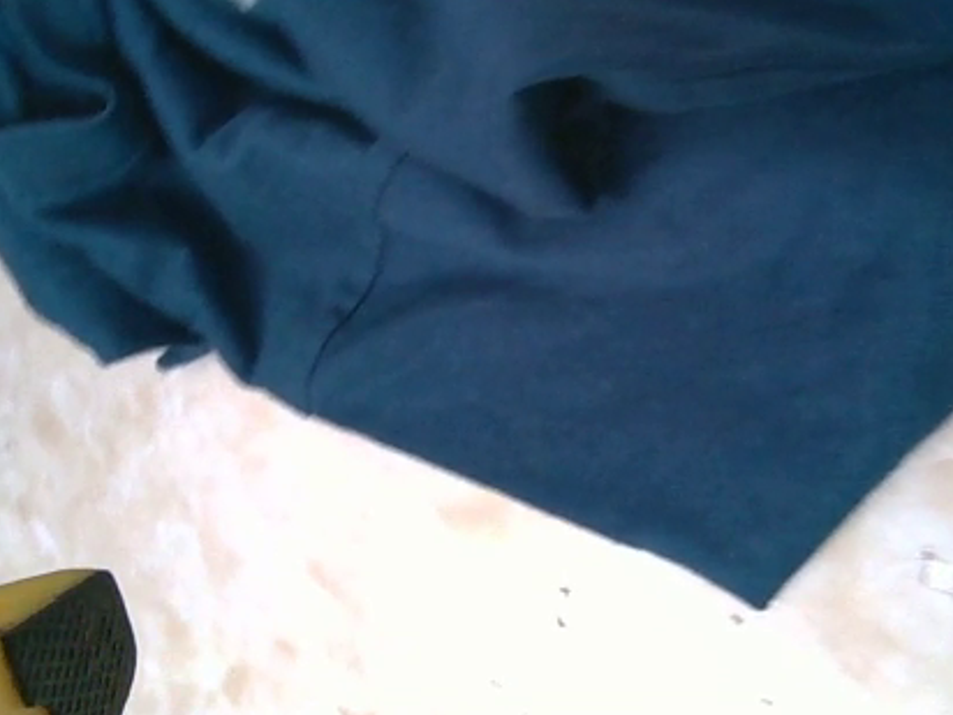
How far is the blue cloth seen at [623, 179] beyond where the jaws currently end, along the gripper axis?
0.148 m more.
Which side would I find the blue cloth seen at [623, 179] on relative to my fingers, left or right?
Right, no doubt.
